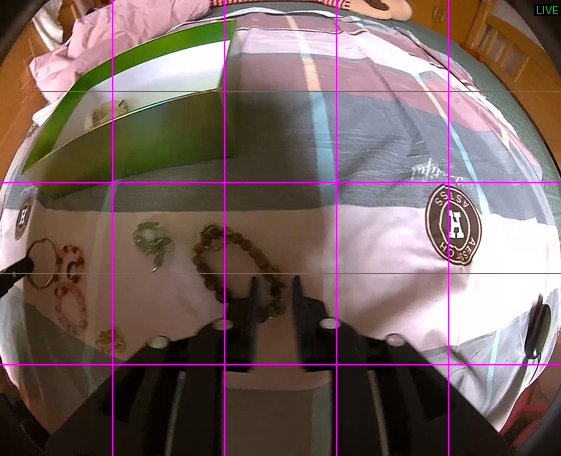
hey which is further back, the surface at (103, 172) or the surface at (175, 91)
surface at (175, 91)
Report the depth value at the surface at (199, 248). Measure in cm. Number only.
15.1
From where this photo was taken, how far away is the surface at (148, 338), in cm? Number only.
12.8
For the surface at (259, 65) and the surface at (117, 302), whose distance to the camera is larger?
surface at (259, 65)
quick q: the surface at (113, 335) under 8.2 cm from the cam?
No
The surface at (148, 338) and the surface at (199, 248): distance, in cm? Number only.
8.5
